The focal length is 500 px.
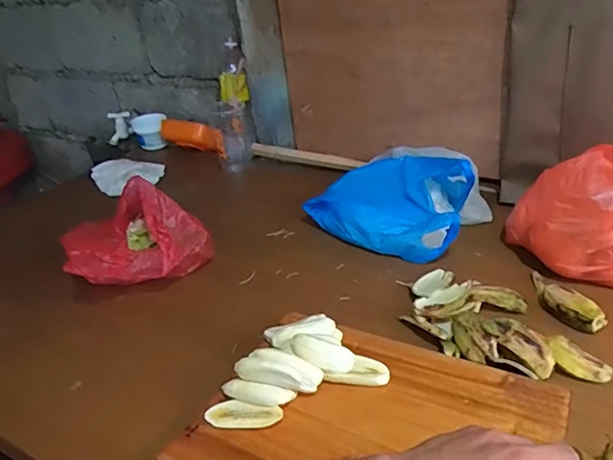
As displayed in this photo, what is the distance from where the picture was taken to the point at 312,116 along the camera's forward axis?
3.677 feet

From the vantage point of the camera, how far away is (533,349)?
0.55 metres

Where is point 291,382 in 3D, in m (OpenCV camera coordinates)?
(-0.016, 0.166, 0.543)

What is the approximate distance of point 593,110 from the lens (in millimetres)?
769

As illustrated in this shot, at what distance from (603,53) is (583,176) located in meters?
0.25

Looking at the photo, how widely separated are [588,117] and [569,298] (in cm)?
33.2

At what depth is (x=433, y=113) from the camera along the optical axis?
0.97m

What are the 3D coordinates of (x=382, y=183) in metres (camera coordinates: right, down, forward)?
(0.138, -0.084, 0.896)

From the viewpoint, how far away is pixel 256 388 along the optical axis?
0.54 metres

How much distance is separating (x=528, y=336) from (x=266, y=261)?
1.454 feet

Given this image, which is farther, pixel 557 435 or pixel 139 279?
pixel 139 279

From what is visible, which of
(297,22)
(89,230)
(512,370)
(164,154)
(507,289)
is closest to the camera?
(512,370)

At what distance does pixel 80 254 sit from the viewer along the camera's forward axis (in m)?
0.75

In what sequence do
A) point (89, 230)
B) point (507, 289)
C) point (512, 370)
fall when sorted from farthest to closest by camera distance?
point (89, 230), point (507, 289), point (512, 370)

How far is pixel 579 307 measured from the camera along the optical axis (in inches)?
24.12

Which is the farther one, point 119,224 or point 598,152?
point 119,224

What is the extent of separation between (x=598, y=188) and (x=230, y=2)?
1.01 m

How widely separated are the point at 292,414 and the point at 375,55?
710 mm

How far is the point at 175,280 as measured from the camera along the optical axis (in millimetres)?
821

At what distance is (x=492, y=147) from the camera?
3.091ft

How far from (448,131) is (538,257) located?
351 mm

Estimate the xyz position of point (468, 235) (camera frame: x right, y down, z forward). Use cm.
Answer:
(28.4, 1.0, 85.3)

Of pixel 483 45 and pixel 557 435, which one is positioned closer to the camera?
pixel 557 435
